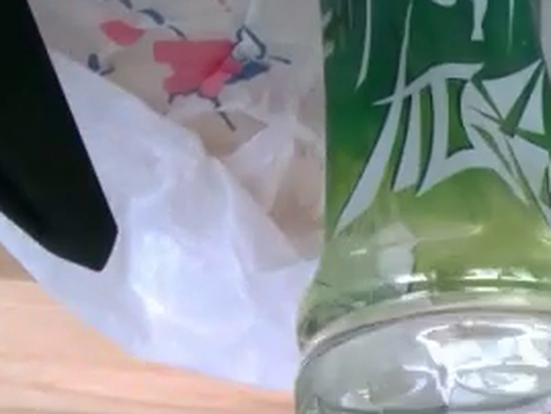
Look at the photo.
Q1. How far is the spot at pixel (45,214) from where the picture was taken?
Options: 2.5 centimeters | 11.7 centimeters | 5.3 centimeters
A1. 11.7 centimeters

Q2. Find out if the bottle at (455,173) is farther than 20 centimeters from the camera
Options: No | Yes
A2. No

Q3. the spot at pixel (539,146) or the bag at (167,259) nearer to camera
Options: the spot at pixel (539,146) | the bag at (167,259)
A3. the spot at pixel (539,146)

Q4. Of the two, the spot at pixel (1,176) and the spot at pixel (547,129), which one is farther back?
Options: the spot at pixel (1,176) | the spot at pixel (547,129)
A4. the spot at pixel (547,129)

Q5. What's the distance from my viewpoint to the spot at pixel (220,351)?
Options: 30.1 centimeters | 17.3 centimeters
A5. 30.1 centimeters

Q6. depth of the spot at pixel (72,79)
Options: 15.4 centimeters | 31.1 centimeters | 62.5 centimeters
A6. 31.1 centimeters

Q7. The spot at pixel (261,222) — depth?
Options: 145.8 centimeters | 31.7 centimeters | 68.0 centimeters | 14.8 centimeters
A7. 31.7 centimeters

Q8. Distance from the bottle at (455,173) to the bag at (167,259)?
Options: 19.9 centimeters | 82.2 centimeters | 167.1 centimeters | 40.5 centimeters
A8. 19.9 centimeters

